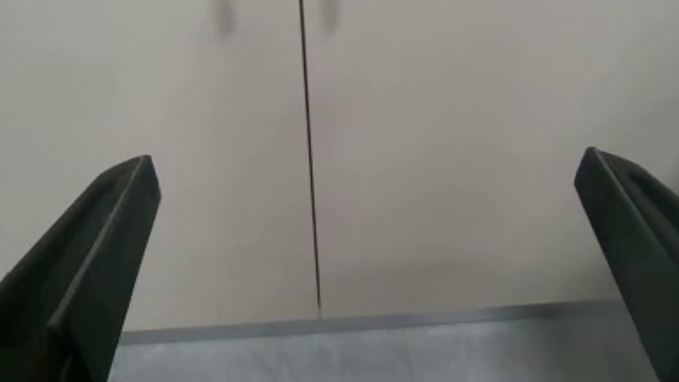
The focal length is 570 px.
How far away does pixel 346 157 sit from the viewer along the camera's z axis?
1.719 ft

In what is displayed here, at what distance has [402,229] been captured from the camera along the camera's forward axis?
0.60m

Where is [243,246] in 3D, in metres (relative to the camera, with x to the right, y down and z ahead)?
(-0.101, 0.057, 0.587)

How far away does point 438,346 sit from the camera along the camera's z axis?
78.1cm

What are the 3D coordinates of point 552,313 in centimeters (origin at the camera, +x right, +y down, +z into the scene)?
(30.1, 17.4, 81.9)

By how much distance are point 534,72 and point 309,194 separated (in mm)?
227

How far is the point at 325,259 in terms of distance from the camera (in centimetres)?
62.2

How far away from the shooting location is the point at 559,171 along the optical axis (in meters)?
0.56

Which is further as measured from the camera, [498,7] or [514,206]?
[514,206]

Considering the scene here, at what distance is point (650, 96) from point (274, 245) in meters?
0.38

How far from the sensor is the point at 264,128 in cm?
48.8

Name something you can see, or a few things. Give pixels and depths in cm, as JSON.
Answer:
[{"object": "double cabinet doors", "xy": [302, 68], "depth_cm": 45.5}]

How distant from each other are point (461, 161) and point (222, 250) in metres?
0.26

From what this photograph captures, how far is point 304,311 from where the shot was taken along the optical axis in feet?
2.26

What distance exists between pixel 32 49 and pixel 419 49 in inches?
11.66

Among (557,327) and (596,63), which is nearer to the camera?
(596,63)

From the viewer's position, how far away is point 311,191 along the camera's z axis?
547 mm

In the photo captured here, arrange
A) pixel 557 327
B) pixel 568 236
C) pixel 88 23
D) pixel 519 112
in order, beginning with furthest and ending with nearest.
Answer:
pixel 557 327 → pixel 568 236 → pixel 519 112 → pixel 88 23
